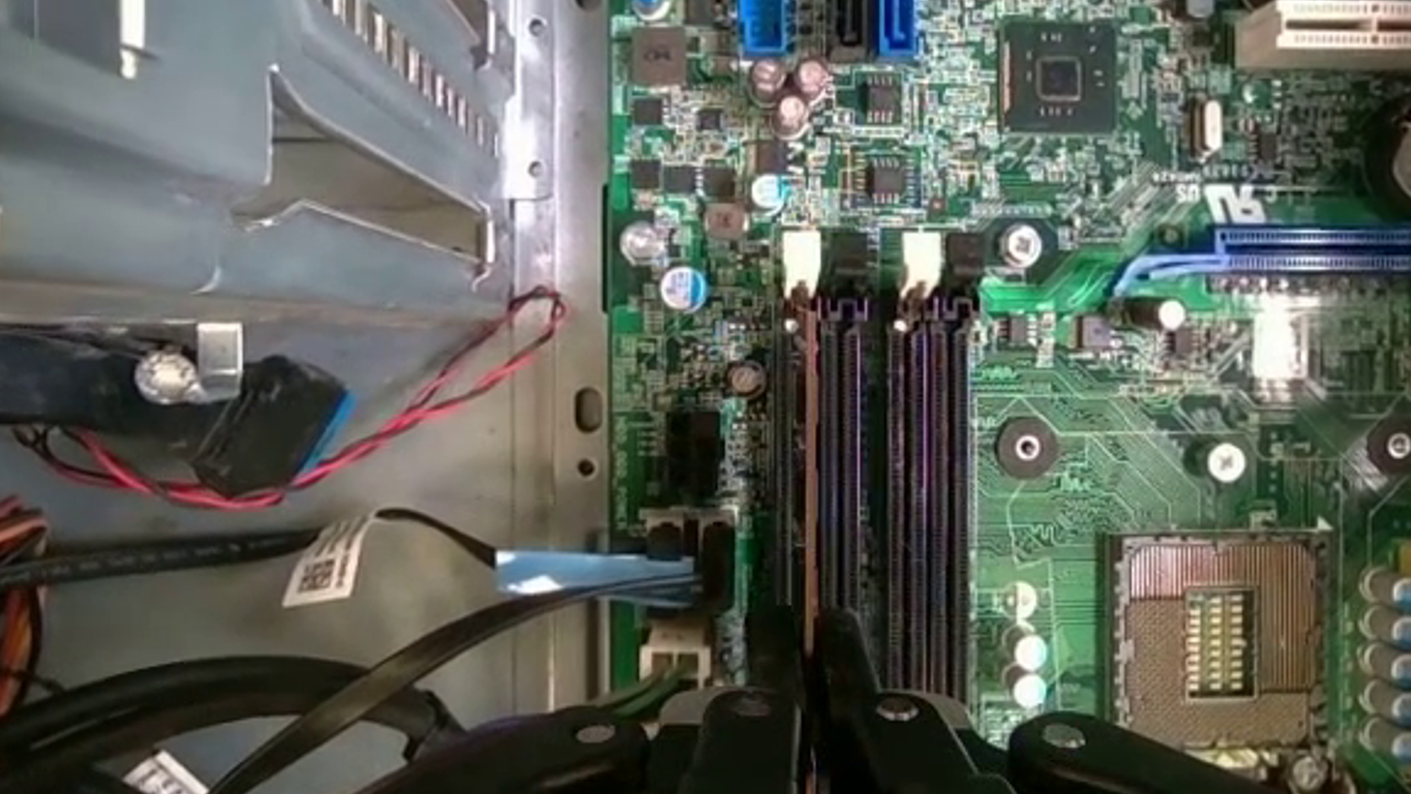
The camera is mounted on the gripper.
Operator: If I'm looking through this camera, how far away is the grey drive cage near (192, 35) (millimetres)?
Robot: 66 mm
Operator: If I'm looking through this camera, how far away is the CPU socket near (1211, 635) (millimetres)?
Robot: 189 mm
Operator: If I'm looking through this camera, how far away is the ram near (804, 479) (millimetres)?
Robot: 178 mm
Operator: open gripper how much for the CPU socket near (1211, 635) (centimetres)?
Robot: 4.2 cm
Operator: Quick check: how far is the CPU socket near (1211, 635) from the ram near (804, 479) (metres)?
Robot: 0.088 m
